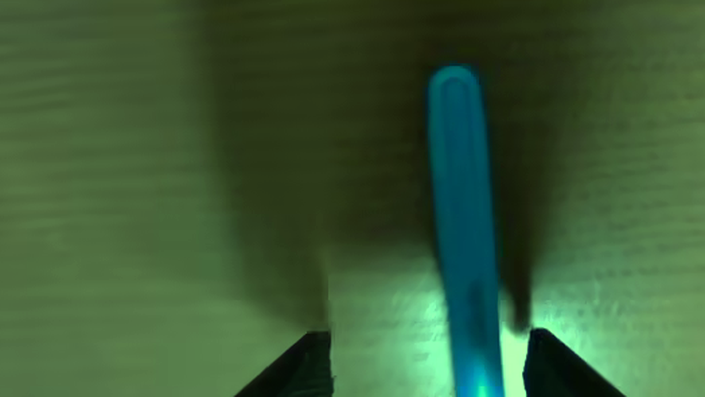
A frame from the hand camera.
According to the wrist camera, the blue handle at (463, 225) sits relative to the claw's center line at 3.2 centimeters up.
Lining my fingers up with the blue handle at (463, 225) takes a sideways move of 1.0 centimeters right.
